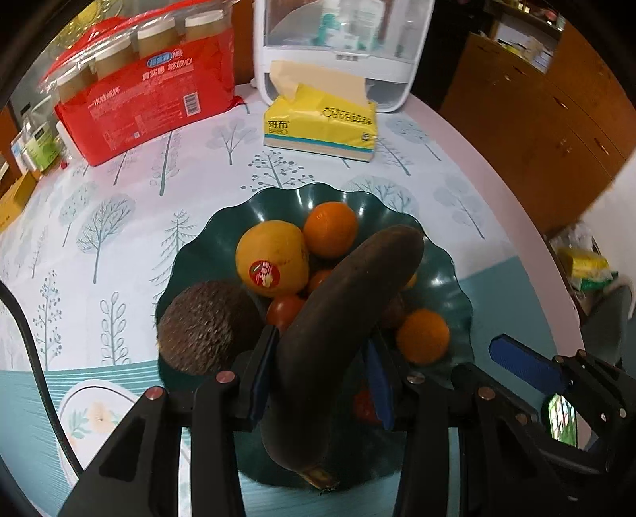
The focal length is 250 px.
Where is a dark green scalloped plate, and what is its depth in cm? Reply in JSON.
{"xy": [363, 453], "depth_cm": 12.7}
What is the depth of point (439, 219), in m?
0.245
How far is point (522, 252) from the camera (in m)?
0.241
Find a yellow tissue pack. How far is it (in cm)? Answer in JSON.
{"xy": [310, 119], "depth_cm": 23.4}
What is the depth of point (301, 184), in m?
0.246
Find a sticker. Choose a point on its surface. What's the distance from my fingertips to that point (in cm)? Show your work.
Where the fingertips would meet: at (316, 333), depth ≈ 13.1 cm
Sticker: at (263, 273), depth ≈ 14.8 cm
Ahead = object depth - fingertip depth = 14.8 - 13.1 = 1.7 cm
Right of the fingertips ≈ -3.2 cm
Down from the fingertips ≈ -3.2 cm
Distance = √(ahead² + right² + down²) = √(1.7² + (-3.2)² + (-3.2)²) = 4.8 cm
